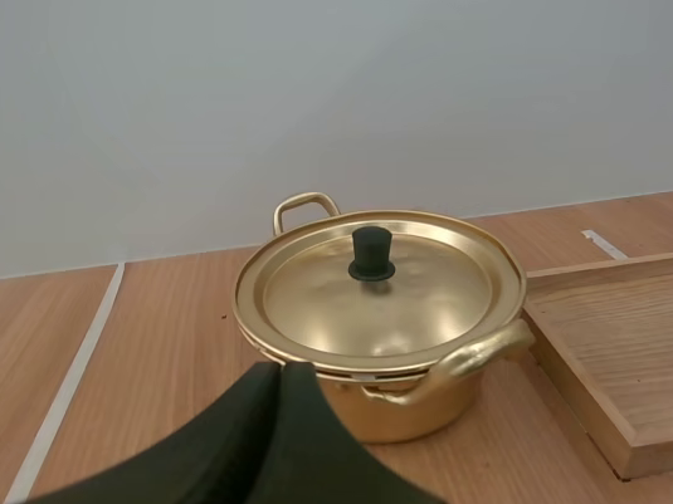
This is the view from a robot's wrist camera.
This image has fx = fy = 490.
What depth does the camera see the surface at column 572, row 69 at (m)?
0.451 m.
Is the surface at column 77, row 83 or is the surface at column 502, row 180 the farther one from the camera?
The surface at column 502, row 180.
Less than 0.82 m from the camera: is that where the surface at column 372, row 179 is?
Yes.
Find the difference in distance from the camera, the surface at column 415, row 121 versus the surface at column 474, row 463. Give it in m.
0.198 m.
Compute the depth of the surface at column 666, row 167 in camera coordinates. Give it in m.
0.515 m.
